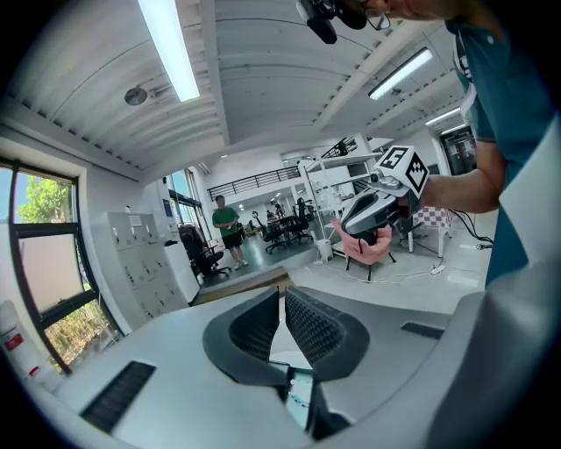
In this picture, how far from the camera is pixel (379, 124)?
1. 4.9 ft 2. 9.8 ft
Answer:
2
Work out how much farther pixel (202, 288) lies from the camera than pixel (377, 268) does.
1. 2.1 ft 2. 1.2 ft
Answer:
1
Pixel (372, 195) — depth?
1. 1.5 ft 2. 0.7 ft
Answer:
2
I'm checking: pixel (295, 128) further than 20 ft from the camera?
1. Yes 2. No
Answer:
2
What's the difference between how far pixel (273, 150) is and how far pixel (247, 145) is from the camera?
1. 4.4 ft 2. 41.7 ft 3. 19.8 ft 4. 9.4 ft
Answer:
3
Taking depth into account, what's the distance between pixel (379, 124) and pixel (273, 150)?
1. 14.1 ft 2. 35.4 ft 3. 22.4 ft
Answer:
3
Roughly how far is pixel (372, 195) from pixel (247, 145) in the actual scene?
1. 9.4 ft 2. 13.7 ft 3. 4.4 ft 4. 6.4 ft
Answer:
1
